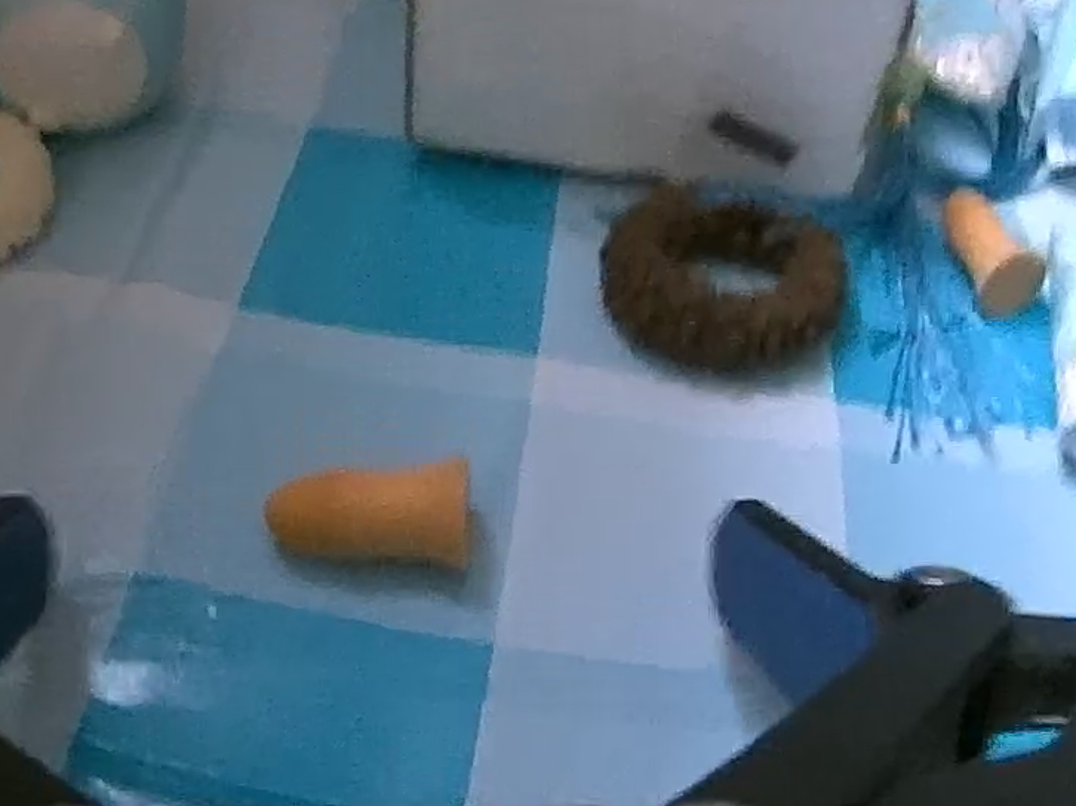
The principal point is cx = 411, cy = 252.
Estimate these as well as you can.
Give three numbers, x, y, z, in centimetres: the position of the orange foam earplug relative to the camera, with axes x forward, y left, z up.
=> (16.1, 0.3, -4.0)
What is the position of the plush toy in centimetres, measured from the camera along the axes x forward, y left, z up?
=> (21.3, 6.2, 4.7)
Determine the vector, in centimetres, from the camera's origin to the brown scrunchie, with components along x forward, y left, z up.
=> (20.8, -6.4, -0.7)
